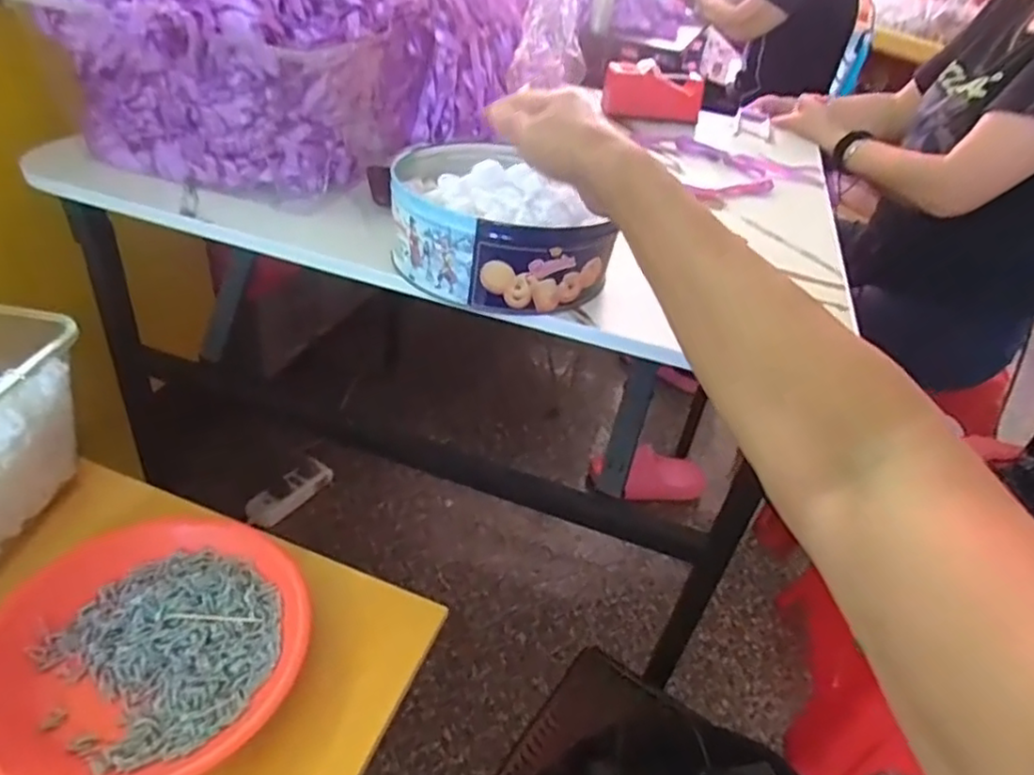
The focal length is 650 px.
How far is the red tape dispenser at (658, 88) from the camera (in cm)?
105.2
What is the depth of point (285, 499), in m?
1.215
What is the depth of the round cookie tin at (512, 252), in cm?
55.0
